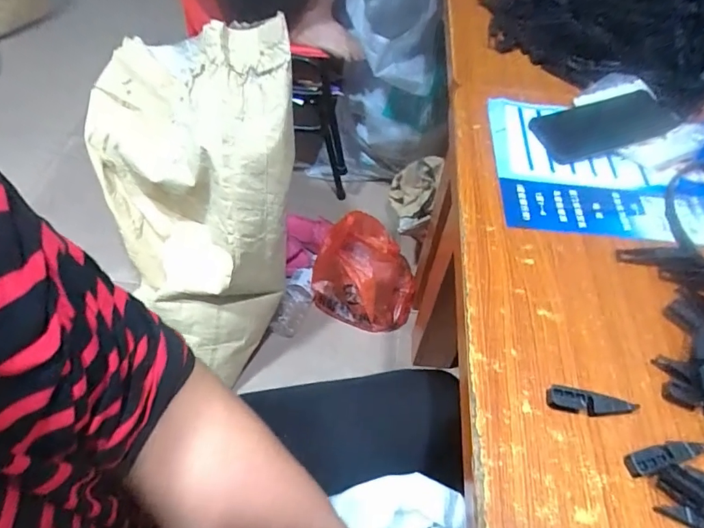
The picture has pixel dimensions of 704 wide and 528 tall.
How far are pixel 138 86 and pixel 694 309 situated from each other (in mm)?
880

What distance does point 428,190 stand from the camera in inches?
40.12

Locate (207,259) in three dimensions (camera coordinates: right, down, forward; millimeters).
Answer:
(-248, -8, 799)

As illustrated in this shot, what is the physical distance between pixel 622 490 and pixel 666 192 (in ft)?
1.131

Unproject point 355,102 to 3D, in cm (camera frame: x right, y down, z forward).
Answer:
(0.8, -38.2, 110.6)

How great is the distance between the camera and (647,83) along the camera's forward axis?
0.592 meters

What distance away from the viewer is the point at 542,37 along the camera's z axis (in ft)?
2.179

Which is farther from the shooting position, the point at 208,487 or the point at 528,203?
the point at 528,203

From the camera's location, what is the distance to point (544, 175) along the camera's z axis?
0.508 metres

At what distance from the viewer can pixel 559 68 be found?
0.637m

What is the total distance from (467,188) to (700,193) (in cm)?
26.4

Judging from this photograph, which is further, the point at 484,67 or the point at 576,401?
the point at 484,67

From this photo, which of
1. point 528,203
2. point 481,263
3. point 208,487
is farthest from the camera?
point 528,203

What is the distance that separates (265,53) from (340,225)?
14.57 inches

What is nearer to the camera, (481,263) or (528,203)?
(481,263)

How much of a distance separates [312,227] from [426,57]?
1.542 feet

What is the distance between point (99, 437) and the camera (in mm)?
239

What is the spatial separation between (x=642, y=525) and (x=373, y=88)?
3.023 feet

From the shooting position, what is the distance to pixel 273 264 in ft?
2.614

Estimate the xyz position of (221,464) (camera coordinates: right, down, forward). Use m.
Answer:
(-0.074, 0.113, 0.258)

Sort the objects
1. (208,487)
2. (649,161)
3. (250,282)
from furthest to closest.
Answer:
(250,282) → (649,161) → (208,487)

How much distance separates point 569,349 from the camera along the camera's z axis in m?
0.379

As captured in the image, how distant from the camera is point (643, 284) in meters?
0.424
